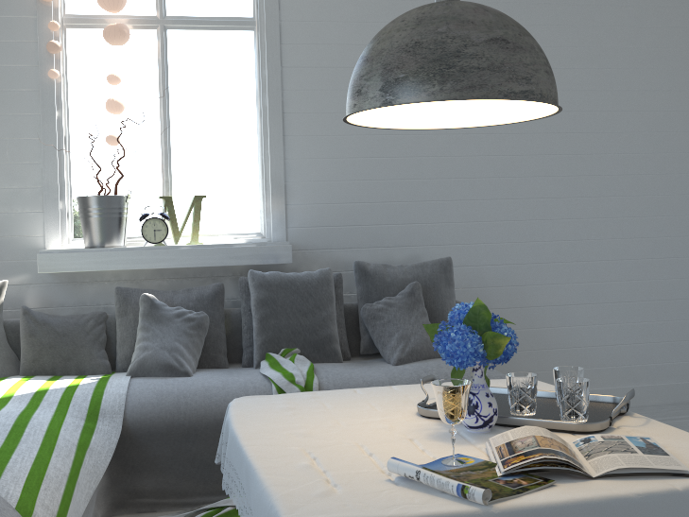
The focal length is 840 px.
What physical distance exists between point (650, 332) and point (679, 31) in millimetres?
2135

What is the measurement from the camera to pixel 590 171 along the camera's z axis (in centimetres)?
578

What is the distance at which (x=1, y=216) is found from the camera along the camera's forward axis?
16.7 feet

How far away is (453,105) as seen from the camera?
259 centimetres

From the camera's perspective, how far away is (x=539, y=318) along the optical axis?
18.8 ft

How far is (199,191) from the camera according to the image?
537 centimetres

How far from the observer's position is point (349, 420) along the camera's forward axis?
2520mm

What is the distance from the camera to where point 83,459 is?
344cm

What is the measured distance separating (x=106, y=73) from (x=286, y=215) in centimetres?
144

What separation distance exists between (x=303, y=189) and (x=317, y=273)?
2.45 feet

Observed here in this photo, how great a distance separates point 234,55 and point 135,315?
1809mm

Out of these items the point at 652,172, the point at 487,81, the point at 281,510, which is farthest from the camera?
the point at 652,172

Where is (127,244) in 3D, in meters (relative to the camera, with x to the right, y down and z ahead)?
(-1.36, -0.09, 5.25)

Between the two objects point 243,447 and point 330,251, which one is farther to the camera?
point 330,251

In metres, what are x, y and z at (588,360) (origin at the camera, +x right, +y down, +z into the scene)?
(1.69, 0.71, 5.82)

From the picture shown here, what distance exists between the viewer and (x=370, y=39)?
216 inches

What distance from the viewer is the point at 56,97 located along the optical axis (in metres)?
5.15

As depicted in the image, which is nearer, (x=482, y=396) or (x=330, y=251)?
(x=482, y=396)

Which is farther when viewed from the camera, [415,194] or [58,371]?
[415,194]

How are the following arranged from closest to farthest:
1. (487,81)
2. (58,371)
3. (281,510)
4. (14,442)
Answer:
(281,510)
(487,81)
(14,442)
(58,371)

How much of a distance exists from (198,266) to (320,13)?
72.0 inches

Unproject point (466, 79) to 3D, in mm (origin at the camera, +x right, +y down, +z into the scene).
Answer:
(296, -434, 2025)

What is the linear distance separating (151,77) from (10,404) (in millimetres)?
2352
